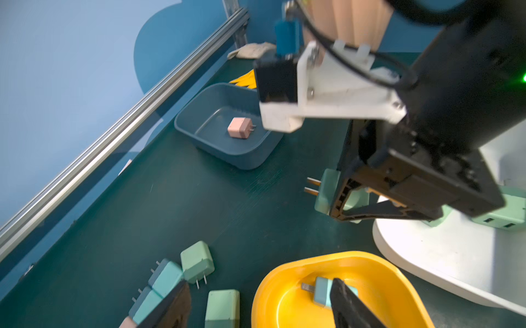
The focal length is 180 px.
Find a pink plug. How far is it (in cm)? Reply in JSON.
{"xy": [240, 128], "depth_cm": 39.1}
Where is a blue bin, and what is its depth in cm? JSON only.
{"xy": [225, 101], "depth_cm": 47.3}
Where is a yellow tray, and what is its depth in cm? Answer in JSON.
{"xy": [283, 306], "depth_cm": 23.4}
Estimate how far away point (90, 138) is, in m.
0.410
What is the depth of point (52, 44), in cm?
32.9
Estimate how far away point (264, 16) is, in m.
0.567
